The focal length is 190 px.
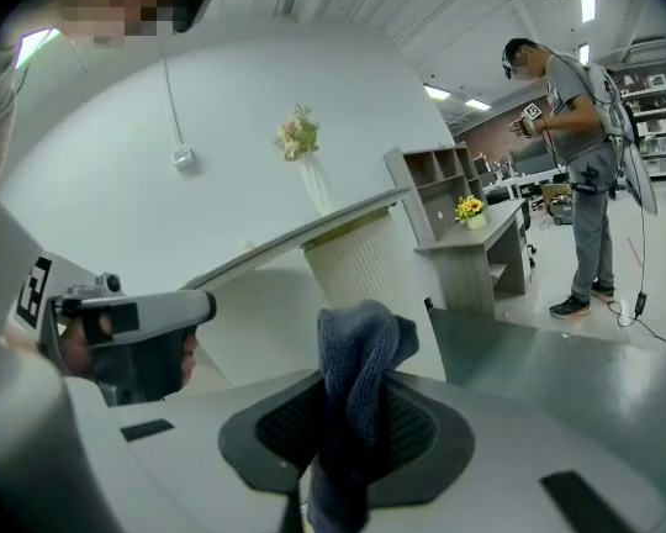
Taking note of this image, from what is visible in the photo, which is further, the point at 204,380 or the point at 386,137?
the point at 386,137

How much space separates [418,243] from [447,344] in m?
0.628

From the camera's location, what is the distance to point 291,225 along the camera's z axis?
0.847 metres

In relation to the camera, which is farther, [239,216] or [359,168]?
[359,168]

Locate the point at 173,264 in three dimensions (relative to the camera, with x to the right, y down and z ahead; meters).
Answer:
(-0.671, -0.018, 0.665)

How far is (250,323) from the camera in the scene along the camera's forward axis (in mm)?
793

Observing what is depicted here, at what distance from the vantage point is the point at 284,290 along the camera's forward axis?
0.848 m

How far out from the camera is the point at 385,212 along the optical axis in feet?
1.532

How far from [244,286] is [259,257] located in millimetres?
548

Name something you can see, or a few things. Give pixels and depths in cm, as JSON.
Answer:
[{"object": "dark blue cloth", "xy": [358, 336], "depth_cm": 9.2}]

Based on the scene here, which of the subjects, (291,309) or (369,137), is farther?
(369,137)

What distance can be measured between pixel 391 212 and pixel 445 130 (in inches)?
46.13

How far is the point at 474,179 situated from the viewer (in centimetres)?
122.1

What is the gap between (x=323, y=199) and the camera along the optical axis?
0.507m

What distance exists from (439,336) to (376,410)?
103.2 cm

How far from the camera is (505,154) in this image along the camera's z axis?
3174 millimetres

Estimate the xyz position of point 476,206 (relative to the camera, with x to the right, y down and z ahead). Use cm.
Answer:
(79.9, -35.2, 86.7)

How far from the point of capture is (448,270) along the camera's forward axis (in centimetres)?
103.1
